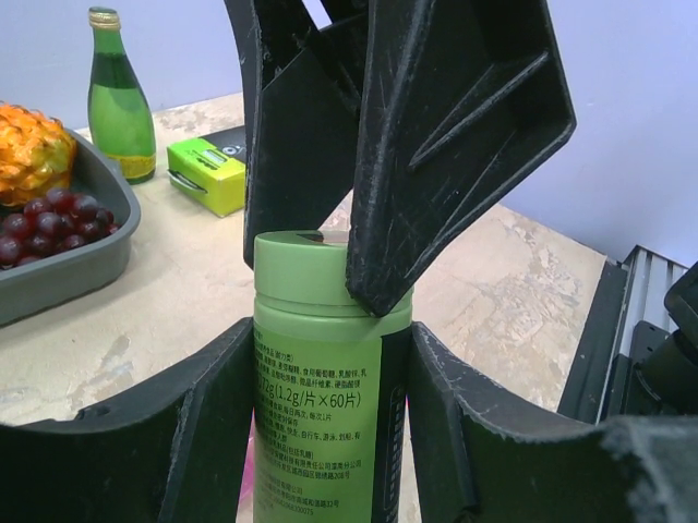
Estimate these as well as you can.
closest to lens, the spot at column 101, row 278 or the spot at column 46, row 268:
the spot at column 46, row 268
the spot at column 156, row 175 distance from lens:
55 cm
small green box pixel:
column 207, row 174
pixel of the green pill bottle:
column 323, row 371
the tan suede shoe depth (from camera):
can't see any tan suede shoe
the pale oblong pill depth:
no pale oblong pill visible
